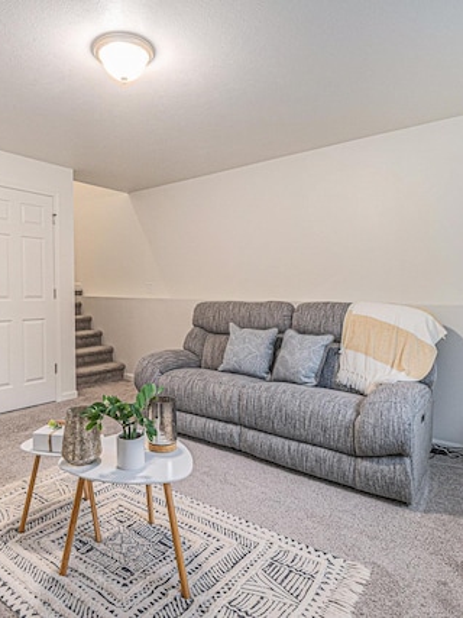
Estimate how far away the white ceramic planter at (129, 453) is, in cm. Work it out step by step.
Endpoints: (131, 438), (131, 471)
Physical span ≈ 12.5 cm
Apparent span = 471 − 438 = 33 px
Focal length ≈ 440 px
Distance from the camera = focal length × physical span / apparent span = 440 × 12.5 / 33 = 166.7 cm
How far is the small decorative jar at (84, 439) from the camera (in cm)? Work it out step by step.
Endpoints: (85, 405), (79, 466)
Physical span ≈ 23.5 cm
Apparent span = √((85 − 79)² + (466 − 405)²) = 61 px
Distance from the camera = focal length × physical span / apparent span = 440 × 23.5 / 61 = 169.5 cm
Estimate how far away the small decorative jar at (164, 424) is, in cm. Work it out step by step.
Endpoints: (162, 396), (162, 453)
Physical span ≈ 23.7 cm
Apparent span = 453 − 396 = 57 px
Distance from the camera = focal length × physical span / apparent span = 440 × 23.7 / 57 = 182.9 cm
